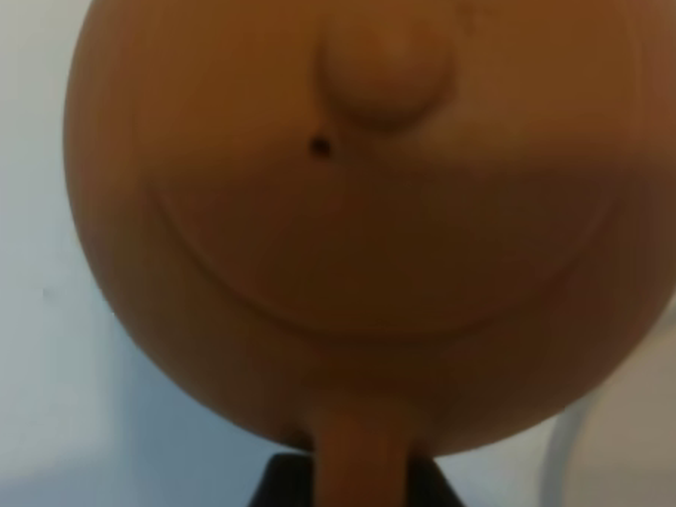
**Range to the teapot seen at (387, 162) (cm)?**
9.2 cm

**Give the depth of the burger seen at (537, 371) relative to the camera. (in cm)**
I'd need a view that shows the burger, and this one doesn't.

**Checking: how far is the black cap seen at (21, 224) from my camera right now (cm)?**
I don't see the black cap anywhere in the frame.

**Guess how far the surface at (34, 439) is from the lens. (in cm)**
25.3 cm

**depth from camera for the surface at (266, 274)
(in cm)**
9.5 cm

